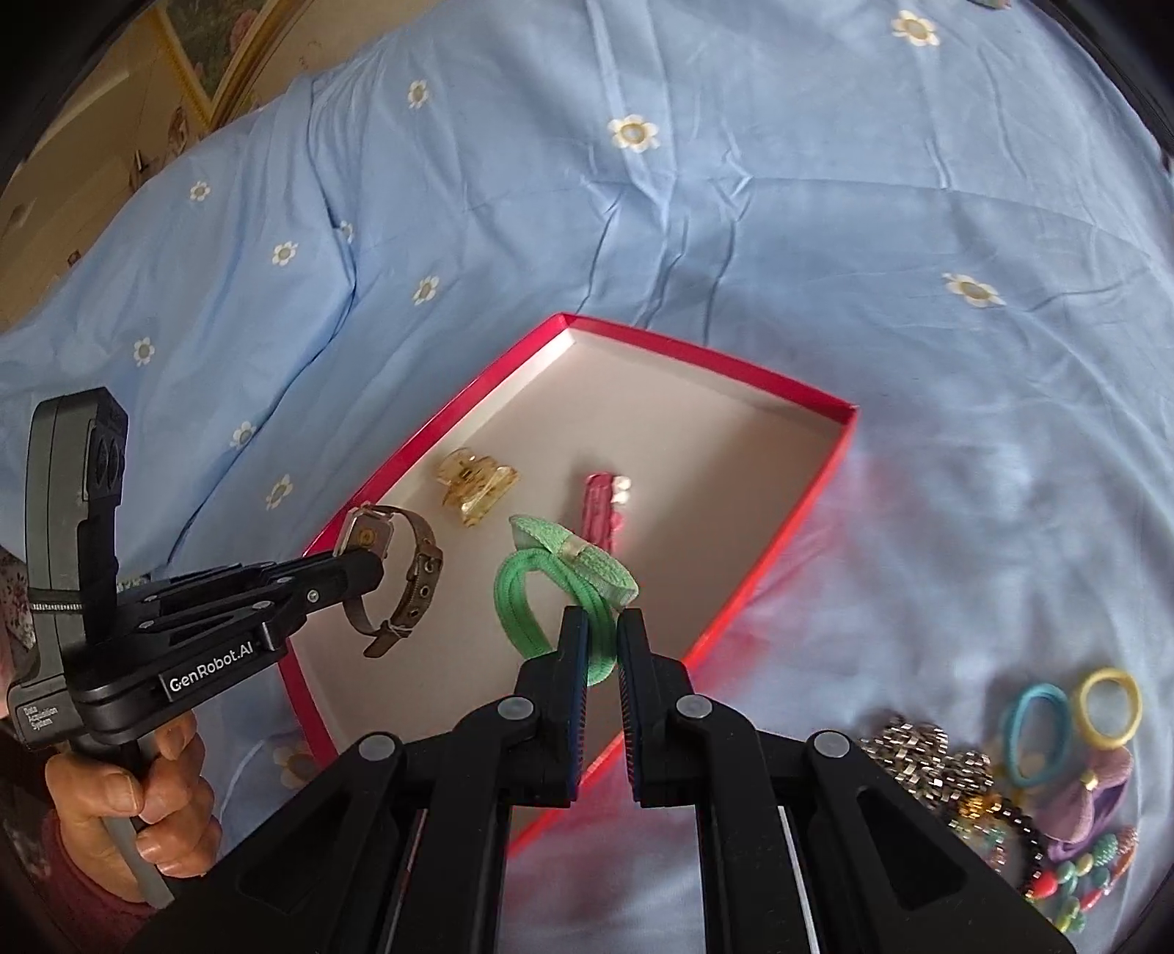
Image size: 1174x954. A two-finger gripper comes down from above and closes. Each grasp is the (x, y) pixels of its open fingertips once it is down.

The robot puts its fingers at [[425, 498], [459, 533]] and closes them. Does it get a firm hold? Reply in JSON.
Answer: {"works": false, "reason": "slips"}

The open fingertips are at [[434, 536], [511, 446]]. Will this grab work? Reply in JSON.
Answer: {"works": true}

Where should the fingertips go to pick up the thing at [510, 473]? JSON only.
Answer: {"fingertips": [[448, 534], [507, 457]]}

